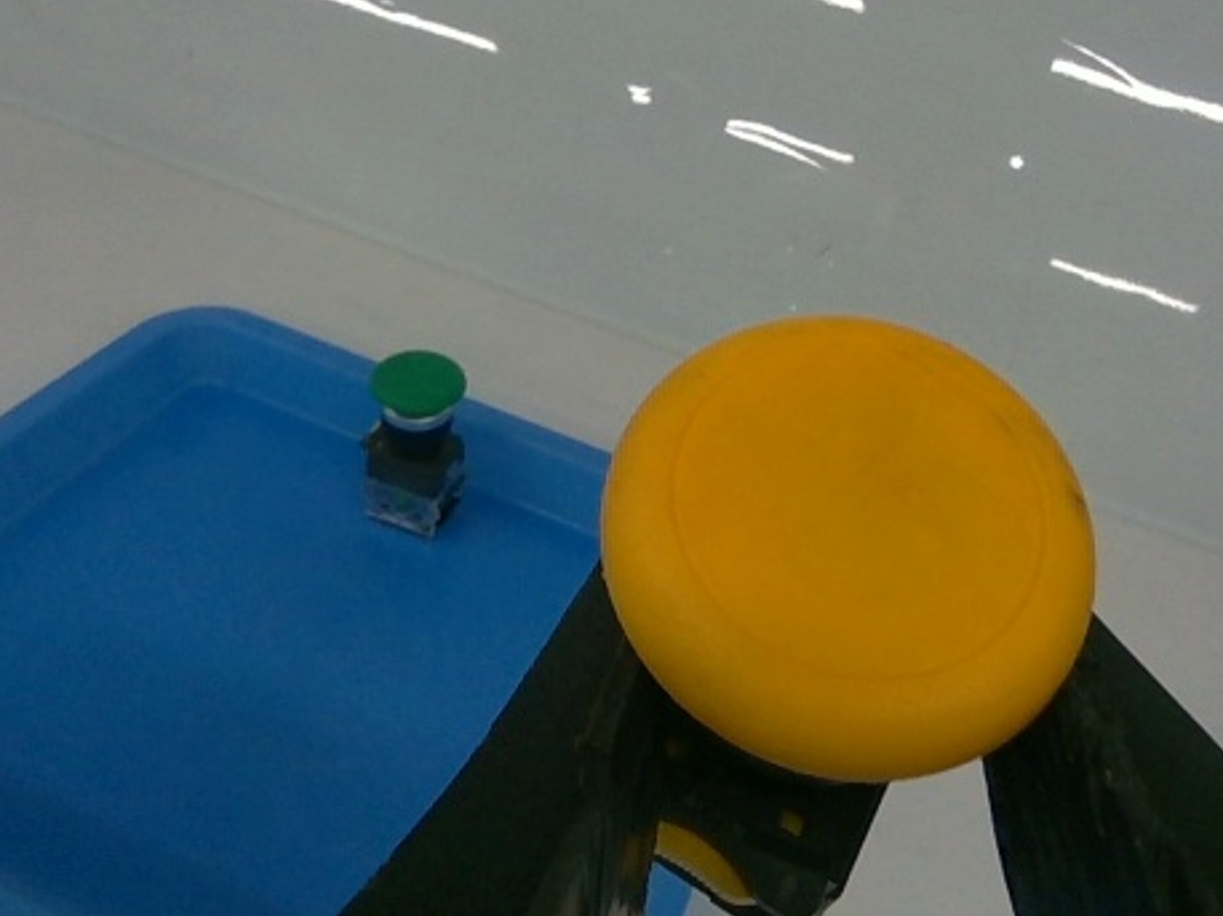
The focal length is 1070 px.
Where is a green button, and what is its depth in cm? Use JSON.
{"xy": [417, 385], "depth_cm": 42.5}
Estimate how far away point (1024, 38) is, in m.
0.558
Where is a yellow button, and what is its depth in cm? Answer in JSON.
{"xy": [845, 532], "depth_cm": 7.3}
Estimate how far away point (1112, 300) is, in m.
0.570
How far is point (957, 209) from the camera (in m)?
0.580
